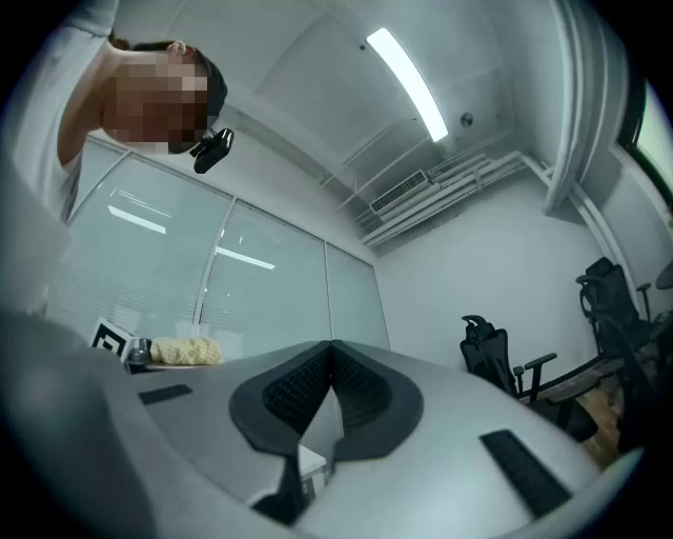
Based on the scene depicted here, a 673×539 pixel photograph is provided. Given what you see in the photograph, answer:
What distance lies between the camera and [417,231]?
99.84 inches

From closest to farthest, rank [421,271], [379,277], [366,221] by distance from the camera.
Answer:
[421,271] → [379,277] → [366,221]

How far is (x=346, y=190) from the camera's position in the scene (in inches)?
102.16

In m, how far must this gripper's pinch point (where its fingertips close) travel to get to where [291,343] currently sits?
1.173

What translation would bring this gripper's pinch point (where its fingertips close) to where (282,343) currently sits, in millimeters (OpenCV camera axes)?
(-384, 500, 947)

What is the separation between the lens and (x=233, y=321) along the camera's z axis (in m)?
0.884

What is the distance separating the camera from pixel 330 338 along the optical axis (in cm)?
139.5

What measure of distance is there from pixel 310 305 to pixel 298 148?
2153 millimetres

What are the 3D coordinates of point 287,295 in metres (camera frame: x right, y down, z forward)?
(-0.402, 0.231, 1.269)

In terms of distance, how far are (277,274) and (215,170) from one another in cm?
120.5

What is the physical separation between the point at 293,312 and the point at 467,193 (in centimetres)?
268.0

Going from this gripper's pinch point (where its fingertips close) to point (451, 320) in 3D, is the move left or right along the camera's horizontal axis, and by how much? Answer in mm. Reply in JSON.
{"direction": "right", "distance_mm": 1482}

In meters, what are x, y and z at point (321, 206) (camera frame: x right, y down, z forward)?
(-0.219, -0.879, 2.219)

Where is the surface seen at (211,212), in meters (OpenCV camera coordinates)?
(-0.977, -0.434, 1.025)

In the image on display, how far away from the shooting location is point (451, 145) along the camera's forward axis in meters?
1.577

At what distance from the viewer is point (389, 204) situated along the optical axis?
212.3 cm

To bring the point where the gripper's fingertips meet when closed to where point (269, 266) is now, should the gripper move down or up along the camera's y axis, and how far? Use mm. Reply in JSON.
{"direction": "up", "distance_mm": 57}

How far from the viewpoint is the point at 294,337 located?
3.779 ft

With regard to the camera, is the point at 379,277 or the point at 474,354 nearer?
the point at 474,354

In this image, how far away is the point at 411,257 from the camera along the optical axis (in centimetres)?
245.4

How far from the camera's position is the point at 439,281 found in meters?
2.012

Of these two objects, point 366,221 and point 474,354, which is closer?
point 474,354

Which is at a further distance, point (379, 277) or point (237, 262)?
point (379, 277)

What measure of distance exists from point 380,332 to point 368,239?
1.483 m

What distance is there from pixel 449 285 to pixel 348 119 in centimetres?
254.8

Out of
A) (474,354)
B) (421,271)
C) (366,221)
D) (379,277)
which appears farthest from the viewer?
(366,221)

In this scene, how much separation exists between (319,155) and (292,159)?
45.4 cm
